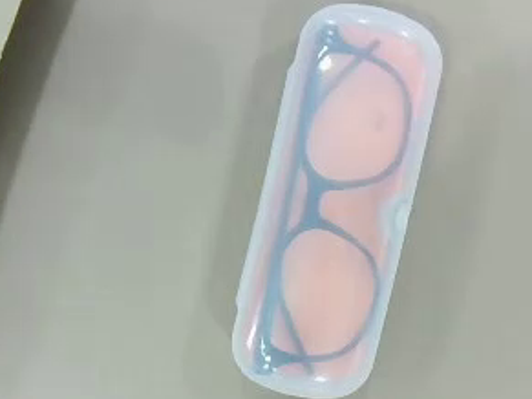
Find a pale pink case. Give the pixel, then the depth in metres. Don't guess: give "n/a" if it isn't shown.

(342, 202), 0.284 metres

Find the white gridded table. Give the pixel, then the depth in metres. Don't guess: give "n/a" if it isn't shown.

n/a

